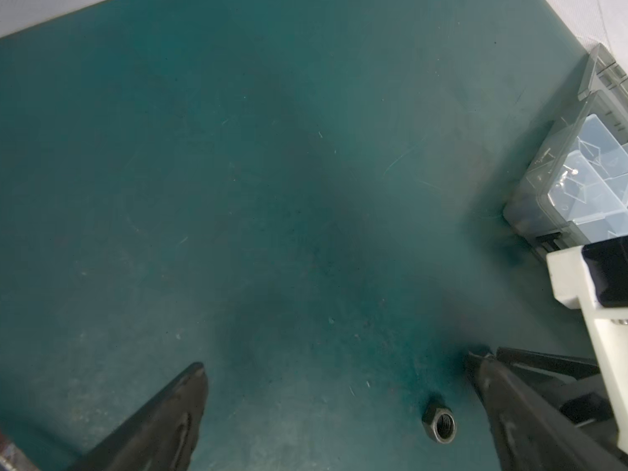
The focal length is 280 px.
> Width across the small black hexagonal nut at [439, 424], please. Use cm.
roughly 2.5 centimetres
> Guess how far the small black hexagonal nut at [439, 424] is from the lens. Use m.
roughly 0.204 metres
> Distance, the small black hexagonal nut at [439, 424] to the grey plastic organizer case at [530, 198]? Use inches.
roughly 7.5 inches
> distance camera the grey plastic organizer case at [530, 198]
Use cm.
roughly 24.8 centimetres
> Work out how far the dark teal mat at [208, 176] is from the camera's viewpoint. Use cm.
roughly 19.4 centimetres
